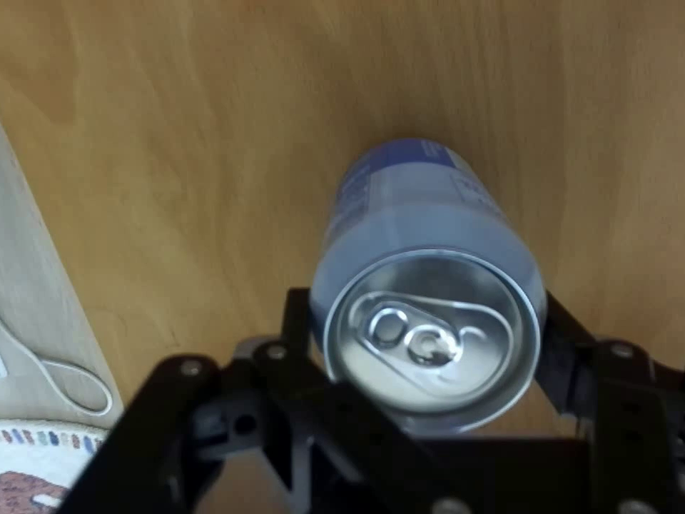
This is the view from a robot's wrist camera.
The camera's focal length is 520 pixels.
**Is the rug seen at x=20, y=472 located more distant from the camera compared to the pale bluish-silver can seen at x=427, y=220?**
yep

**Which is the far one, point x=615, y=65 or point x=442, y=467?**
point x=615, y=65

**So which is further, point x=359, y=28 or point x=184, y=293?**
point x=184, y=293

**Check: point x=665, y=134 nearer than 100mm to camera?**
nope

